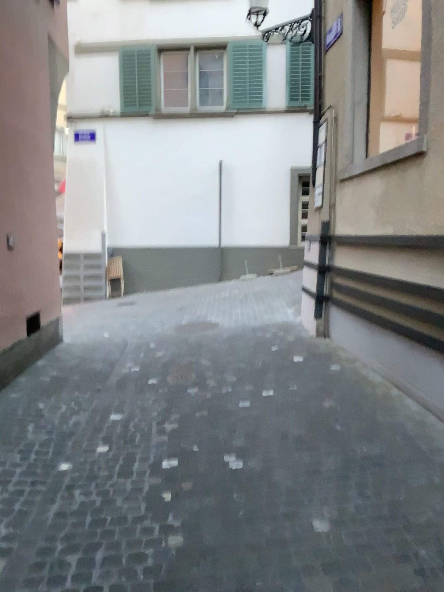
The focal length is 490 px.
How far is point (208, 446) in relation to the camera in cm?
342

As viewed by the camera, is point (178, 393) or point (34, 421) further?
point (178, 393)

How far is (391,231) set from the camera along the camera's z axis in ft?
13.6

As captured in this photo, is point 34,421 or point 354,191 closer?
point 34,421

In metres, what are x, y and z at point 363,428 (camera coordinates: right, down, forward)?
(1.02, 0.99, 3.54)

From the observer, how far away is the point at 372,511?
8.32 feet

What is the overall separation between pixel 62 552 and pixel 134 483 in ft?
2.20

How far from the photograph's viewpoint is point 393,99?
404cm

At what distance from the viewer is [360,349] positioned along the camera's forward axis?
495cm

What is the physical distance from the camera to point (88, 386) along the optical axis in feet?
15.8

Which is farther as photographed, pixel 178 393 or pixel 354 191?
pixel 354 191

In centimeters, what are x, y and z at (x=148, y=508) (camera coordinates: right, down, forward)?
(-39, 118, 267)

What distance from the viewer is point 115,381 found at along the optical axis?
4957 mm

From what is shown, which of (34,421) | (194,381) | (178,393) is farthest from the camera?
(194,381)

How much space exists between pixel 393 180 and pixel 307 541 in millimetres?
2949

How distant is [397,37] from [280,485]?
136 inches

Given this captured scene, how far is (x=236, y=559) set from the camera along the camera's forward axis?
7.29 ft

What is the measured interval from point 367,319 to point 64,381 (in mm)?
3049

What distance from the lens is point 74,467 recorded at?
3.19m

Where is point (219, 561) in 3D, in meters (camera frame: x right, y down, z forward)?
(-0.01, 1.22, 2.21)

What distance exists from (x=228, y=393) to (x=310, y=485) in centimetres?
176

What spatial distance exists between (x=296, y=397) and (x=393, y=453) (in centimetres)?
122

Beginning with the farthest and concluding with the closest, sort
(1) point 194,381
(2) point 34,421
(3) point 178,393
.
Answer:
(1) point 194,381
(3) point 178,393
(2) point 34,421
